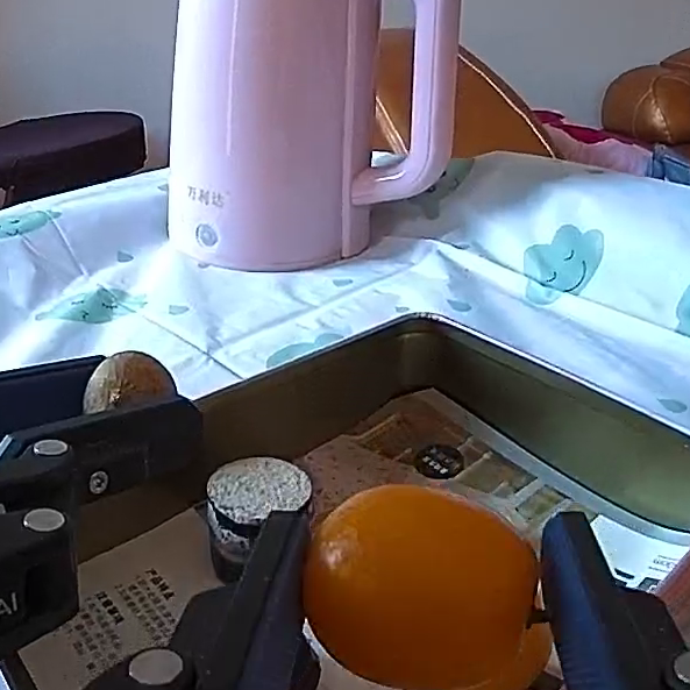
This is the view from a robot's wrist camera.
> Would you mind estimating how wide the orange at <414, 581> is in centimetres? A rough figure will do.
4 cm
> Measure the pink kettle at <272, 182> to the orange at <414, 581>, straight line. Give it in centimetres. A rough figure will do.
35 cm
